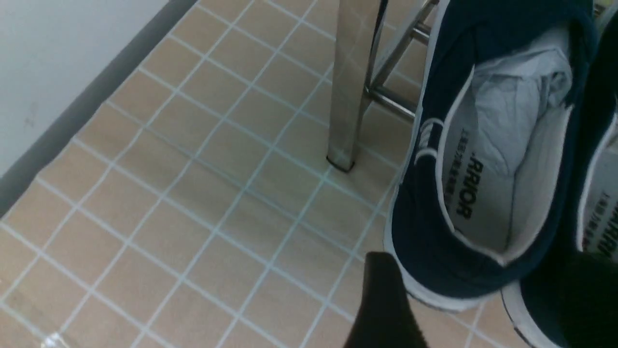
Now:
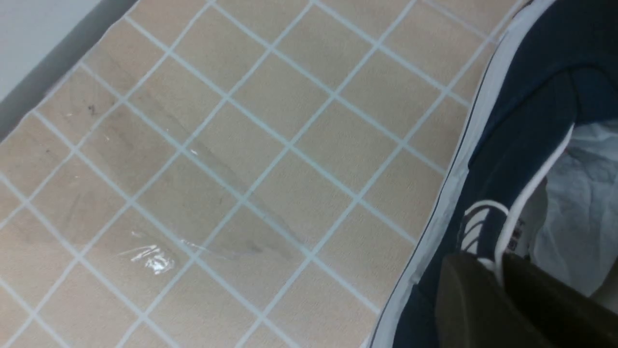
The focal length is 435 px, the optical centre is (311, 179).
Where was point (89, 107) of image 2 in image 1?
out of view
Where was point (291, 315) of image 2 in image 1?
out of view
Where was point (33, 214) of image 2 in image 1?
out of view
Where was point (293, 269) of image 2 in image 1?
out of view
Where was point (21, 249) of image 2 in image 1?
out of view
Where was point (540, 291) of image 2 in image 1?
on the gripper
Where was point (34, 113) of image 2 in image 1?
out of view
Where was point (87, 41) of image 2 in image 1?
out of view
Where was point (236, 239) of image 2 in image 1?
out of view
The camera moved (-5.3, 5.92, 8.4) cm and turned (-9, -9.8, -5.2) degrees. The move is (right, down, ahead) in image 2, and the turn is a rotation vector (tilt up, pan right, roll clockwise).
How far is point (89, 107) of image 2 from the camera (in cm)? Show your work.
Match in image 1: out of view, so can't triangulate
Depth: about 25.9 cm
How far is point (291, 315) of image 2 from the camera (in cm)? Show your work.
Match in image 1: out of view, so can't triangulate
Depth: about 22.3 cm
